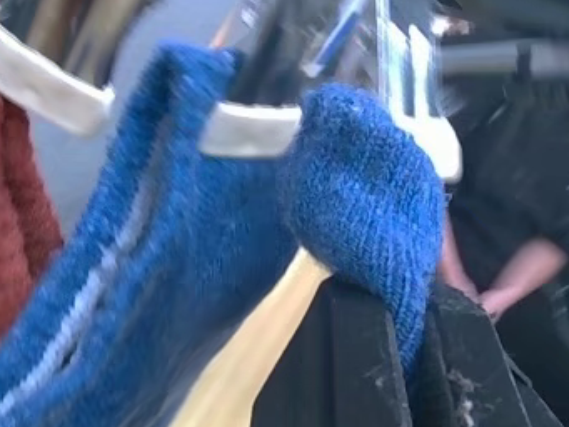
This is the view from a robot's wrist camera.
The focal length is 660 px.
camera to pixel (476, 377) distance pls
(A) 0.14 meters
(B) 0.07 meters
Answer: (B) 0.07 meters
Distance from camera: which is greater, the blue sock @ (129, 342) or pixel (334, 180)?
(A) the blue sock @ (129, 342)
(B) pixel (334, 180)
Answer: (A) the blue sock @ (129, 342)
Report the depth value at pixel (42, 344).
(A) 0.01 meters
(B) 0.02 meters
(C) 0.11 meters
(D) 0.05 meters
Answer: (C) 0.11 meters
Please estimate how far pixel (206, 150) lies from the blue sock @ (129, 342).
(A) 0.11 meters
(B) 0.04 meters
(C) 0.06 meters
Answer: (B) 0.04 meters
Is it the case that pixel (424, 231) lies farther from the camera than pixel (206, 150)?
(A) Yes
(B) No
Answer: (B) No
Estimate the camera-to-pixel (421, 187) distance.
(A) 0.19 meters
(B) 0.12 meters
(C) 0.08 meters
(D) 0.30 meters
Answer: (C) 0.08 meters
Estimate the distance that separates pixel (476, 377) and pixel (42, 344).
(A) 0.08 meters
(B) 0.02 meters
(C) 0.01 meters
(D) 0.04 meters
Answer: (A) 0.08 meters
